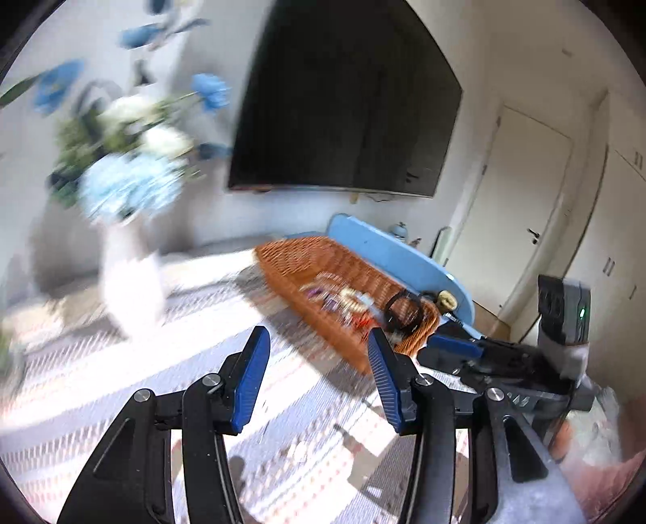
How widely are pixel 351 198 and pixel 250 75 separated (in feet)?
1.73

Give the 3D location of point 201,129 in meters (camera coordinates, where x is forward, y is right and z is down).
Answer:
(0.319, -0.193, -0.223)

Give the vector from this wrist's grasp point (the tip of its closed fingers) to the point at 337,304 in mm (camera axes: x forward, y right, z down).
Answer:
(247, 26, 22)

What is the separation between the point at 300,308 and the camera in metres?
0.35

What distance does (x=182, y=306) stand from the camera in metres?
0.32

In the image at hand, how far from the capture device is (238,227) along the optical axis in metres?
0.49

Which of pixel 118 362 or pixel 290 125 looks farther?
pixel 290 125

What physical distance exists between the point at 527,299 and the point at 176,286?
107.12 inches

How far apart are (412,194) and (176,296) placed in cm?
78.0

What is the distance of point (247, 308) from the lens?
36.4 cm

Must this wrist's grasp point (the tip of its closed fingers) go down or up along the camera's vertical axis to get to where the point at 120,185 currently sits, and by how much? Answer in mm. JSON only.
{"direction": "up", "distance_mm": 105}

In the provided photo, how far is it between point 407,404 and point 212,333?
0.30 metres

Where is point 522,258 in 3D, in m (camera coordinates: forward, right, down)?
(1.793, 1.923, -0.095)

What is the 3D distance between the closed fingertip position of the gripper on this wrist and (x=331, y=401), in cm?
18.1

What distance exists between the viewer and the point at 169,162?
191 mm

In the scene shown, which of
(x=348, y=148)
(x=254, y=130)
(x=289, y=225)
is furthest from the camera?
(x=289, y=225)

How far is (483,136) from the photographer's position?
162.0 centimetres

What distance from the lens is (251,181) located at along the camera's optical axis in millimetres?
343

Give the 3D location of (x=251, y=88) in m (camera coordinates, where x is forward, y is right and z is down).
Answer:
(0.257, -0.093, -0.240)

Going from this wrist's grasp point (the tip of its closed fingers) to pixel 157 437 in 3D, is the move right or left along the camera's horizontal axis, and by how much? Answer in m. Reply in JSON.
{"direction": "left", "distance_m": 0.050}

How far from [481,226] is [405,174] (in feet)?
6.14

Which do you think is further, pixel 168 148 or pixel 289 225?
pixel 289 225

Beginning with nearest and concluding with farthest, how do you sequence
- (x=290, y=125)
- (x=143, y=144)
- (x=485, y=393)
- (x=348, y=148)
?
(x=485, y=393) < (x=143, y=144) < (x=290, y=125) < (x=348, y=148)

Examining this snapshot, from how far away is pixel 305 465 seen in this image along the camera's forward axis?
186 millimetres

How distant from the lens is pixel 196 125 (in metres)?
0.31

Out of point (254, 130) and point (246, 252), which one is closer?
point (254, 130)

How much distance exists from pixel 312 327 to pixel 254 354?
0.860ft
